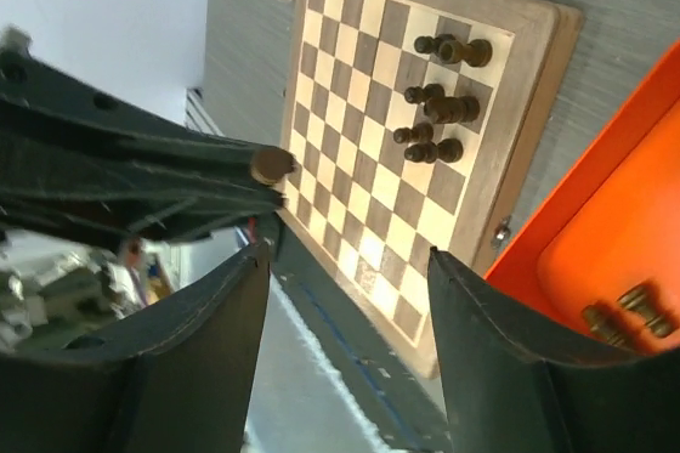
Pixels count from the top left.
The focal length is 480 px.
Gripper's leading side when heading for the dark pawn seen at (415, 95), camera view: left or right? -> Right
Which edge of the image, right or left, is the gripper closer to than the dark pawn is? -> Left
